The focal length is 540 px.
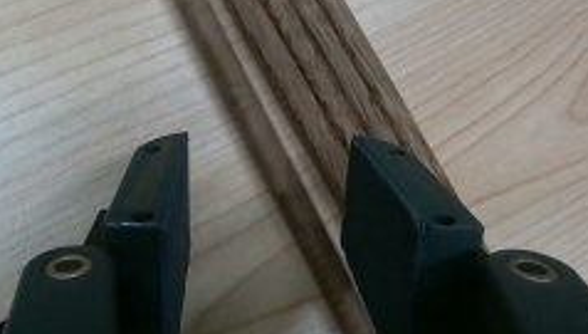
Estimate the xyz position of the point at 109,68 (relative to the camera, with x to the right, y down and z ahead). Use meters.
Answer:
(-0.041, -0.022, 0.116)

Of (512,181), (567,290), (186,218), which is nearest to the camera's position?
(567,290)

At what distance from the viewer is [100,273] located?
65mm

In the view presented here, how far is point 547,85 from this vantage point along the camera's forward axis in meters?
0.15

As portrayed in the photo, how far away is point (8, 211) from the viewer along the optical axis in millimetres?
100

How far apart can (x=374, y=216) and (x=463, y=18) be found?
8.2 cm

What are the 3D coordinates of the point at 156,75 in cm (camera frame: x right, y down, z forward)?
(-3.1, -2.1, 11.8)

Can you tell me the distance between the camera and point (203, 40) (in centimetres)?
12.4

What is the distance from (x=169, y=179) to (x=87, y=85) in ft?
0.15

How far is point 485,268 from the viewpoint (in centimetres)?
7.4

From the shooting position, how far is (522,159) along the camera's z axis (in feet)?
0.45

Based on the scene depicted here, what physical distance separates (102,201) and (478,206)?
3.32 inches

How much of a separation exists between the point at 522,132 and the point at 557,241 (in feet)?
0.09

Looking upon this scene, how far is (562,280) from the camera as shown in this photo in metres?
0.07

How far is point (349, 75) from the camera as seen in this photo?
12.8 cm

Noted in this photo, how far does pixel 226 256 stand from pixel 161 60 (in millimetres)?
47

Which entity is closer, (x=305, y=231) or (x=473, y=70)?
(x=305, y=231)

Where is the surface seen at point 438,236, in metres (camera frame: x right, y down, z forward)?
(0.019, 0.009, 0.074)

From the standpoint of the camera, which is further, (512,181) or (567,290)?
(512,181)

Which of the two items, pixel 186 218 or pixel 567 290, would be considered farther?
pixel 186 218

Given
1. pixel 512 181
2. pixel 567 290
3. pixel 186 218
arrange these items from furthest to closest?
pixel 512 181 > pixel 186 218 > pixel 567 290

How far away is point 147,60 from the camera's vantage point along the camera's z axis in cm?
11.9
